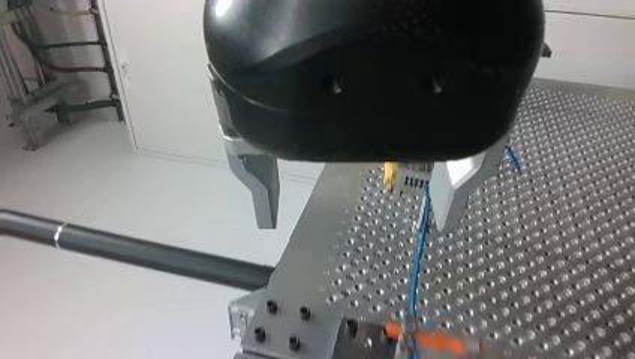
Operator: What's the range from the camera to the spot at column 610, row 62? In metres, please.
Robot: 1.22
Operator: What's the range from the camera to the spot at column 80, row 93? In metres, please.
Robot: 2.09
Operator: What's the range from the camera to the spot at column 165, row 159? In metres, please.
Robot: 1.90
